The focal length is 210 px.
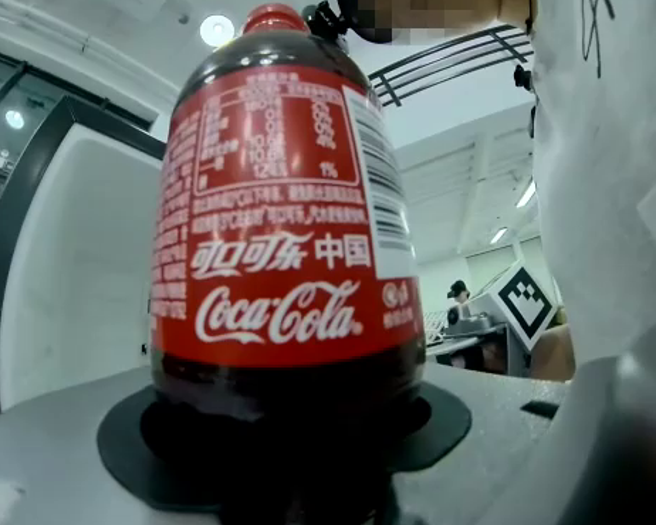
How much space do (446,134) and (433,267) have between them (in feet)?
14.187

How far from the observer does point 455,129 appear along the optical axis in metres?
1.569

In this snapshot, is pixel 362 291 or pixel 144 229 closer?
pixel 362 291

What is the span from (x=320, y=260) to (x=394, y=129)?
2.200 metres

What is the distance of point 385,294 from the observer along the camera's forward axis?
8.7 centimetres

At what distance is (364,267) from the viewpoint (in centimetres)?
8.4

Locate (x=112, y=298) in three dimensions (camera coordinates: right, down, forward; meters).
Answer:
(-0.296, 0.056, 0.209)

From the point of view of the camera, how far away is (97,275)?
0.633ft

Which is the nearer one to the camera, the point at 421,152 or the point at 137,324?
the point at 137,324

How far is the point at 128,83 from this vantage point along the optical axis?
1597 millimetres

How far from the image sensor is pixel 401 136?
1.753 m

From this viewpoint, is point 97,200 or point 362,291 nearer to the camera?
point 362,291

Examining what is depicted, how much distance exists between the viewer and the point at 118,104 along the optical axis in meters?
1.753

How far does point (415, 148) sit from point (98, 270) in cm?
222.4

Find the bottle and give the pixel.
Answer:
[284, 246]

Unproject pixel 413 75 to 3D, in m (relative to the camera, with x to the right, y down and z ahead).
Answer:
(0.939, -1.843, 1.694)

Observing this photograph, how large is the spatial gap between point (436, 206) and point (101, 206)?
3.689 m

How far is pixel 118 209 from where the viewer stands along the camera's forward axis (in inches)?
5.87
